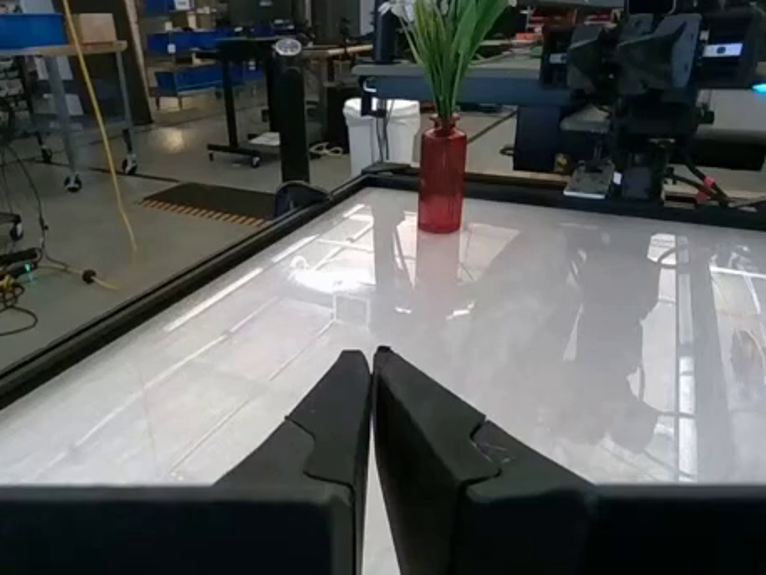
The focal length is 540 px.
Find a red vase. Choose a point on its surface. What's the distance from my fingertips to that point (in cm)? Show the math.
Where the fingertips would meet: at (371, 374), depth: about 11.0 cm
Red vase: at (444, 142), depth: about 59.8 cm
Ahead = object depth - fingertip depth = 59.8 - 11.0 = 48.8 cm
Right of the fingertips: about 12.6 cm
Down from the fingertips: about -17.0 cm
Total distance = sqrt(ahead^2 + right^2 + down^2) = sqrt(48.8^2 + 12.6^2 + (-17.0)^2) = 53.2 cm
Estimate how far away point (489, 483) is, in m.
0.057
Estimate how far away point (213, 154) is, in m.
4.606
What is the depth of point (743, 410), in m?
0.341
